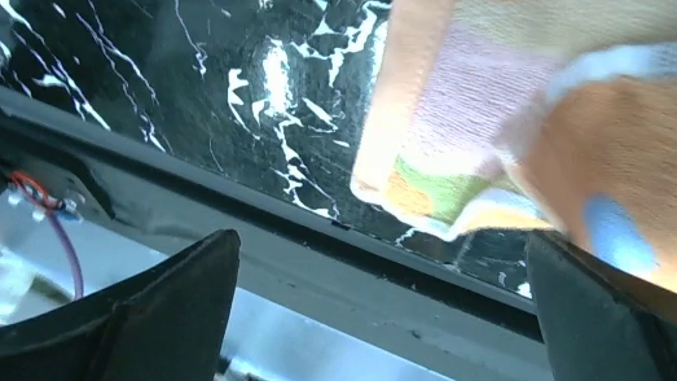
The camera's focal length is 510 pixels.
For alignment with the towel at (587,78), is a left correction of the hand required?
No.
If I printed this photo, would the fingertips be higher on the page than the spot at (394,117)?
No.
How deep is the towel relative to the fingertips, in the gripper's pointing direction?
1.4 centimeters.
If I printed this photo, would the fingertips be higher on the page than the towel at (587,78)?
No.
